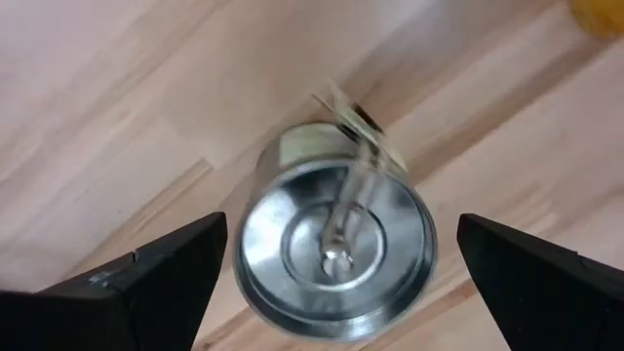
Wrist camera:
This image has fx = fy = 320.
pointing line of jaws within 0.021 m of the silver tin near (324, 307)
no
